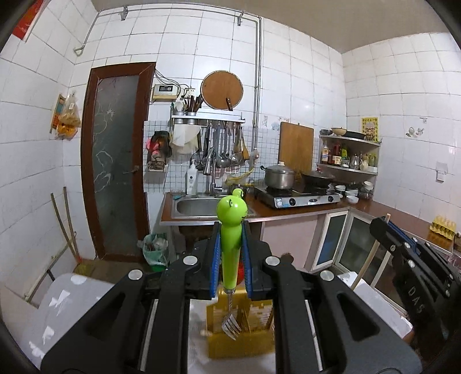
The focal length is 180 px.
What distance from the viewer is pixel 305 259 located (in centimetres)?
139.6

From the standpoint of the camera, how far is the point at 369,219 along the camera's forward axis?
111.5 cm

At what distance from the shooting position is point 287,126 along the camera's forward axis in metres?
1.60

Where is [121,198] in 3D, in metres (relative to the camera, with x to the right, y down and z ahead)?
(-0.947, 0.136, 1.345)

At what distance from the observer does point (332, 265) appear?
1.43 meters

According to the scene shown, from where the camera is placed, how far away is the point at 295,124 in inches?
63.89

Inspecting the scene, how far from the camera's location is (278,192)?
4.210ft

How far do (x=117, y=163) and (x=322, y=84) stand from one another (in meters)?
2.31

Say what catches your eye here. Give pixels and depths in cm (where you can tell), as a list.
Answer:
- lidded steel pot (279, 175): 126.4 cm
- grey patterned tablecloth (66, 302)
- round wooden board (222, 90): 136.2 cm
- steel sink (201, 206): 119.4 cm
- yellow slotted plastic utensil basket (240, 340)
- pale wooden chopstick (369, 259)

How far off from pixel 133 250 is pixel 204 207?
95.5 centimetres

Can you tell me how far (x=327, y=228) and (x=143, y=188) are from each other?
1.55 m

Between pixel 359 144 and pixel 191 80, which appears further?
pixel 359 144

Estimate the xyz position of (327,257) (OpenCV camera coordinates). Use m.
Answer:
(0.923, 0.709, 1.405)

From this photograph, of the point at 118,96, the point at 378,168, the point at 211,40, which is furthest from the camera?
the point at 378,168

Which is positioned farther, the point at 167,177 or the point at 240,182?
the point at 240,182

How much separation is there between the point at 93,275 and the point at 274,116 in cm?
227.6

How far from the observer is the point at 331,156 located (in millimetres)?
1707

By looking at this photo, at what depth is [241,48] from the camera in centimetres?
133.1
